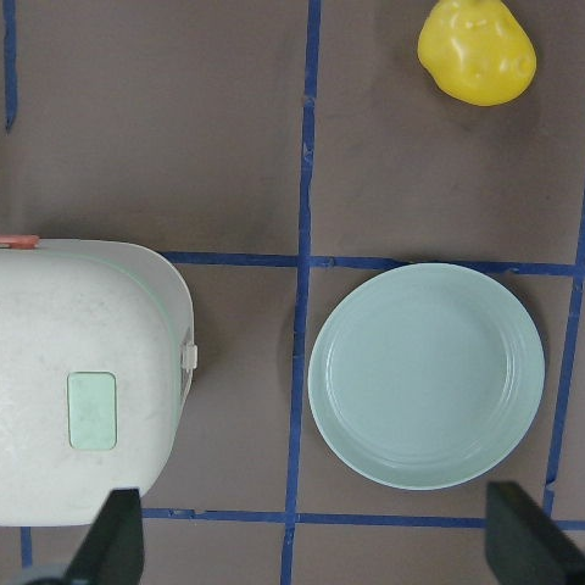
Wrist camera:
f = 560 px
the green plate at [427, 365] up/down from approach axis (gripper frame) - Down 0.037 metres
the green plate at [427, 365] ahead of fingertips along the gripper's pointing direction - 0.333 metres
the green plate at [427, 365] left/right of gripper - Right
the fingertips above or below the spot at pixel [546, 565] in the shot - Above
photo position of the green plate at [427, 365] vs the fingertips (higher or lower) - Higher
